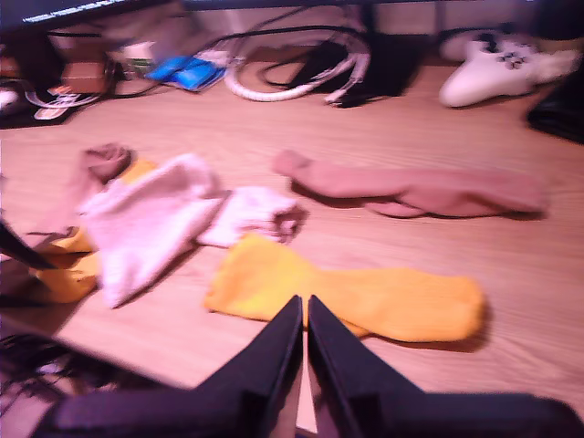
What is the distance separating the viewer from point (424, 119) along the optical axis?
0.511 m

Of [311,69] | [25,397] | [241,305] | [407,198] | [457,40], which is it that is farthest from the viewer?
[25,397]

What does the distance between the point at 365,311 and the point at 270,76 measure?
1.602ft

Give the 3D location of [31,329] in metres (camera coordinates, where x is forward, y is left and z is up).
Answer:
(0.400, 0.258, -0.105)

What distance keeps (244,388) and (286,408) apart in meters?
0.020

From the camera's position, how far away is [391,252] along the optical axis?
0.376 metres

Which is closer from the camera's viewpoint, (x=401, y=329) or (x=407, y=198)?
(x=401, y=329)

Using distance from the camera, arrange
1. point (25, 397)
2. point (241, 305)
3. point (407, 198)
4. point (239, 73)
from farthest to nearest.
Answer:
point (25, 397) > point (239, 73) > point (407, 198) > point (241, 305)

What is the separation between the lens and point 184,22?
77.0 cm

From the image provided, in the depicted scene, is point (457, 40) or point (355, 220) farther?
point (457, 40)

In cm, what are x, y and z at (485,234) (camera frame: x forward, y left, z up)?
(37.0, -16.7, -1.1)

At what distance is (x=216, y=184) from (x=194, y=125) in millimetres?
224

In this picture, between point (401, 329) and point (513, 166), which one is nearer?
point (401, 329)

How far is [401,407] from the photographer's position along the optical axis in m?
0.055

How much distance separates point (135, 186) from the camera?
1.321 feet

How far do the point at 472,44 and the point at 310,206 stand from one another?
0.306 meters

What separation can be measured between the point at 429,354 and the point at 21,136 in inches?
28.29

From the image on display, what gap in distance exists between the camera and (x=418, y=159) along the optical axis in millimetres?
461

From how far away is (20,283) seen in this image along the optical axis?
429mm

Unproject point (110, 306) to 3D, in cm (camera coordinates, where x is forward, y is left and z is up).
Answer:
(38.9, 17.5, -8.0)

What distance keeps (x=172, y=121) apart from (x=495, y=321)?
519 mm

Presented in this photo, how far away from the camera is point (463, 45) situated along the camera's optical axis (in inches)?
22.03

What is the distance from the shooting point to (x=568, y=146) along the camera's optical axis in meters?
0.429
